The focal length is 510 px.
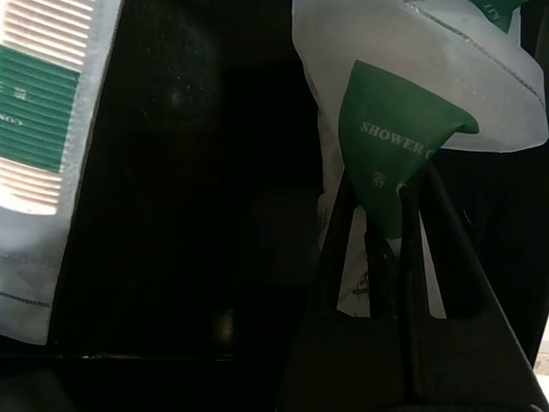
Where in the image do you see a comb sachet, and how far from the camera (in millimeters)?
(15, 94), 131 millimeters

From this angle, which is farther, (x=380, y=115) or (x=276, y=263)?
(x=276, y=263)

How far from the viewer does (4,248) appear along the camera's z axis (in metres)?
0.154

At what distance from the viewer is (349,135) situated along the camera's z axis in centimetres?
10.0

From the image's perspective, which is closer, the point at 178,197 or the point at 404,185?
the point at 404,185

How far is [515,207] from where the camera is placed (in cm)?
12.1

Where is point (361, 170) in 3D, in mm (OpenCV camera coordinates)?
(18, -7, 101)

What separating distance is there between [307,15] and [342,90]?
0.056 ft

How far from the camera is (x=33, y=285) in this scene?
160 mm

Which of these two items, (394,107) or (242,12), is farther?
(242,12)

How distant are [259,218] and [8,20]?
0.253ft

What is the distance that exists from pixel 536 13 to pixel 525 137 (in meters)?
0.032

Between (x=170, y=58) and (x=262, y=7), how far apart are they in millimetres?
26

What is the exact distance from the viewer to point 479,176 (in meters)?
0.137

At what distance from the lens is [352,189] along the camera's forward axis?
0.106 metres

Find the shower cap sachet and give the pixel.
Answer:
[424, 79]

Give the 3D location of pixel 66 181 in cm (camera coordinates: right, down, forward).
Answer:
(-5.5, -0.7, 14.3)

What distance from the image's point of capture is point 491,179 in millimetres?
134

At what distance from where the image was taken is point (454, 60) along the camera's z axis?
0.291 ft
